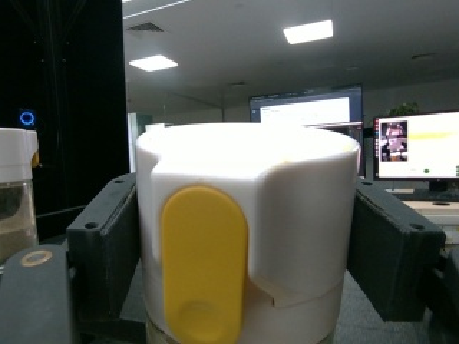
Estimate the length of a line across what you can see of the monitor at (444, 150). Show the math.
True size ~ 37.4 cm
Edge pixels: (442, 113), (447, 183)
Size in pixels = sqrt((447 - 442)**2 + (183 - 113)**2) = 70 px
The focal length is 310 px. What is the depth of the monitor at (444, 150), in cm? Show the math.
Distance = focal length * true size / size in pixels = 310 * 37.4 / 70 = 165.6 cm
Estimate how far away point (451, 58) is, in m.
4.621
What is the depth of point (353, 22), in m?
3.535
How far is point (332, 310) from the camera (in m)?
0.080
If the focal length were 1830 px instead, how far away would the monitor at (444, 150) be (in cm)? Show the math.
Distance = focal length * true size / size in pixels = 1830 * 37.4 / 70 = 977.7 cm
